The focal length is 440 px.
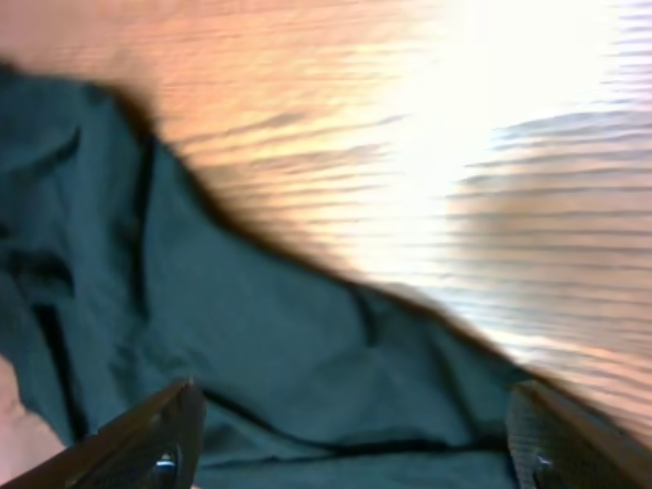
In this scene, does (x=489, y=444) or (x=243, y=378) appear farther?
(x=243, y=378)

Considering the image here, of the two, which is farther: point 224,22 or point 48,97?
point 48,97

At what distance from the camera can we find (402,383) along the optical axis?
27.0 centimetres

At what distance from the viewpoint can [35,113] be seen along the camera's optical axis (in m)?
0.334

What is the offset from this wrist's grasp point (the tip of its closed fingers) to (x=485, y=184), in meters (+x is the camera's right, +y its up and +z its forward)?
(0.080, 0.067, 0.136)

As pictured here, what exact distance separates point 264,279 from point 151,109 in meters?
0.143

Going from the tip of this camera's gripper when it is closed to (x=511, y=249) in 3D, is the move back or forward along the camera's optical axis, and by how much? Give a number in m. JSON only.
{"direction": "forward", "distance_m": 0.138}

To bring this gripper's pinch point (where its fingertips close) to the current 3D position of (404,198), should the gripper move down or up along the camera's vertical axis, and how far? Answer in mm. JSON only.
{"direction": "up", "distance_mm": 61}

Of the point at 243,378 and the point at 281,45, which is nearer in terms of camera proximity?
the point at 281,45

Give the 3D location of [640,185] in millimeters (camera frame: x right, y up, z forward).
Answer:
(151, 28, 200)

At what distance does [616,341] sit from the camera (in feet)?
0.722

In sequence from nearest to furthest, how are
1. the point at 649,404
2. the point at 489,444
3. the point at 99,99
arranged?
the point at 649,404 → the point at 489,444 → the point at 99,99

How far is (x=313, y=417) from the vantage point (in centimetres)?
30.8

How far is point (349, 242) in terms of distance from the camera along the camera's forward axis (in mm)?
273

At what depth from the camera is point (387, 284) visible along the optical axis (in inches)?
10.57

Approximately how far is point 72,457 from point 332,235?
221mm

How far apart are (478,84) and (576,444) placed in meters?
0.196

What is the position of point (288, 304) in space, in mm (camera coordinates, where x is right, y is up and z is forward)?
(-24, -40, 296)

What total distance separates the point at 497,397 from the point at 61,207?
1.141 ft

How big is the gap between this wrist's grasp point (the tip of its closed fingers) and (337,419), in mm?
222

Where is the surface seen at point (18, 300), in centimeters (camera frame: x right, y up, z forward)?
(-26.8, -4.9, 40.0)

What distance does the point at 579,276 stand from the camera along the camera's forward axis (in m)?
0.221

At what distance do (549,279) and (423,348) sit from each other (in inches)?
3.20

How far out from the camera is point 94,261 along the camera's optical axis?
323 millimetres

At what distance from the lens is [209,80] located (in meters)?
0.289

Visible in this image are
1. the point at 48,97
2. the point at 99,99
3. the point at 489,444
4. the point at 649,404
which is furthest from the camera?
the point at 48,97

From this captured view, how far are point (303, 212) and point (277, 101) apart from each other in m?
0.070
